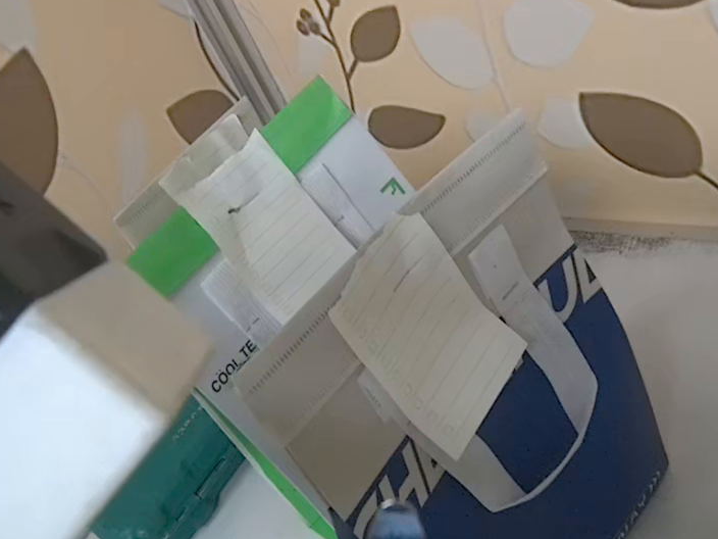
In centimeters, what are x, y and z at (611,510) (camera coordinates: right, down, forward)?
(15.8, 14.1, 41.6)

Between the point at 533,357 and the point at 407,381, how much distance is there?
86 mm

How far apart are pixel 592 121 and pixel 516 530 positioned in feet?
1.15

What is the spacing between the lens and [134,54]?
0.73 metres

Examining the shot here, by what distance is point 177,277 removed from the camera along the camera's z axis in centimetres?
41.2

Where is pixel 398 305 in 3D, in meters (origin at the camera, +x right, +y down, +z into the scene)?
(0.020, 0.016, 0.324)

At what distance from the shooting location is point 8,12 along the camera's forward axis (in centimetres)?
63.3

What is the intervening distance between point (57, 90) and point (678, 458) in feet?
2.02

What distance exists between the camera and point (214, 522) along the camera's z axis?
23.71 inches

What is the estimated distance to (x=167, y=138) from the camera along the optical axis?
0.76 meters

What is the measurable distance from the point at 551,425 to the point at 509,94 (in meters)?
0.32

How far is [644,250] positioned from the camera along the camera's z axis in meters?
0.60

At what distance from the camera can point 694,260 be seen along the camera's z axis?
1.875 ft

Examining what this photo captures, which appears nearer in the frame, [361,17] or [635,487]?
[635,487]

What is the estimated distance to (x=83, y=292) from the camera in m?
0.10

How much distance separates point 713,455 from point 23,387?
471mm

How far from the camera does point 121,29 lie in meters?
0.71

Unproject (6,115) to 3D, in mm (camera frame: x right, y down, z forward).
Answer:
(-316, -128, 636)

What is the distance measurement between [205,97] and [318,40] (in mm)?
178
